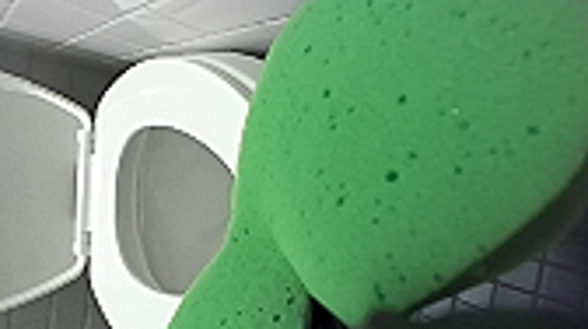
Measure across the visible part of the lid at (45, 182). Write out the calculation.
Actual span ≈ 31.5 cm
Endpoints: (45, 92), (45, 292)
Span in the image = 292 − 92 = 200 px
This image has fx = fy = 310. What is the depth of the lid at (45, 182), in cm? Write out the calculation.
Depth = focal length × actual span / span in the image = 310 × 31.5 / 200 = 48.8 cm
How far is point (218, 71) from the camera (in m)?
0.327
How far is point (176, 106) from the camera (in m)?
0.361
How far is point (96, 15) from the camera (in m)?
0.354
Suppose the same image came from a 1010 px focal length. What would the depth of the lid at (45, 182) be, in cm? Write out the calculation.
Depth = focal length × actual span / span in the image = 1010 × 31.5 / 200 = 159.1 cm
